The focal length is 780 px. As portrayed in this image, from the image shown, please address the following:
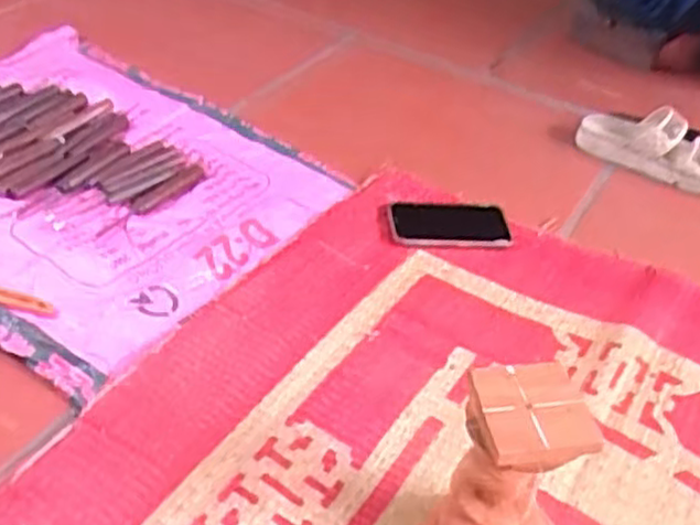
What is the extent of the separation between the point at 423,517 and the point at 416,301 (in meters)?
0.25

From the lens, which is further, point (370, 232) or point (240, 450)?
point (370, 232)

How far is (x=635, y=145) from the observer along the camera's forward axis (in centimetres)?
106.0

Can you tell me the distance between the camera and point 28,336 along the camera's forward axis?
74.6 centimetres

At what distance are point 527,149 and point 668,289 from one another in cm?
33.6

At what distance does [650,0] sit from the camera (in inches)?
46.74

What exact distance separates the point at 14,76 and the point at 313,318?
572 millimetres

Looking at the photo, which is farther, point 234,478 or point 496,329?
point 496,329

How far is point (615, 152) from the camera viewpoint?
1067mm

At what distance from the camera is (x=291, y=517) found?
2.145 ft

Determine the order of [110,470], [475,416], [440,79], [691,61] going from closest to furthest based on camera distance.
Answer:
[475,416]
[110,470]
[440,79]
[691,61]

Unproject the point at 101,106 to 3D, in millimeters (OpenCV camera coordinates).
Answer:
(-320, -201, 1005)

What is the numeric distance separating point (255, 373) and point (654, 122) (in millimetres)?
662

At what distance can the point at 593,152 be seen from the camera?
1.09 metres

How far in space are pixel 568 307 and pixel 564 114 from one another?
14.05 inches

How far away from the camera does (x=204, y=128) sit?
3.391ft

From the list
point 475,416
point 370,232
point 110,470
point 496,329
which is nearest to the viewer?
point 475,416

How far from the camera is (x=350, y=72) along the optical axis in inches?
43.04

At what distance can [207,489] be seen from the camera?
663mm

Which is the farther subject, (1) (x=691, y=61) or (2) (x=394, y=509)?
(1) (x=691, y=61)

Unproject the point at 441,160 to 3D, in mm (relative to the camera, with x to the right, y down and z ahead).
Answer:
(136, -152, 1165)

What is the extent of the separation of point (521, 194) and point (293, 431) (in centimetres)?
62.0

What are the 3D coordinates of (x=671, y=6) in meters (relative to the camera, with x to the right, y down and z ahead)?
(0.490, -0.390, 1.185)
